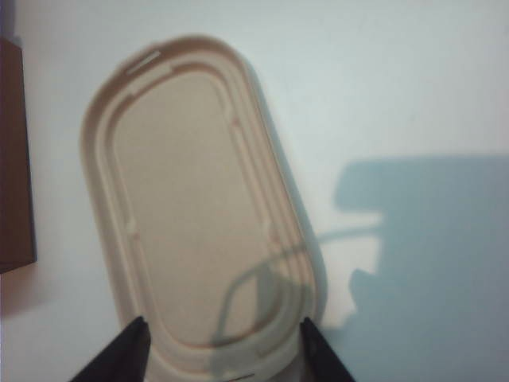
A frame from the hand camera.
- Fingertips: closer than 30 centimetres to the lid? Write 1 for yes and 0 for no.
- 1
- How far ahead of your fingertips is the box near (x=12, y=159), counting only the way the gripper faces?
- 17.6 centimetres.
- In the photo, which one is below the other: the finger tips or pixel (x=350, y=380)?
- Pixel (x=350, y=380).
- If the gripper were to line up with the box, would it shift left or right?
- Left.
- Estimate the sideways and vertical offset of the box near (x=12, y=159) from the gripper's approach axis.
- 17.8 centimetres left and 4.0 centimetres down.
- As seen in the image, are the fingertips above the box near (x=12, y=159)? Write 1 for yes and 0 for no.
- 0.
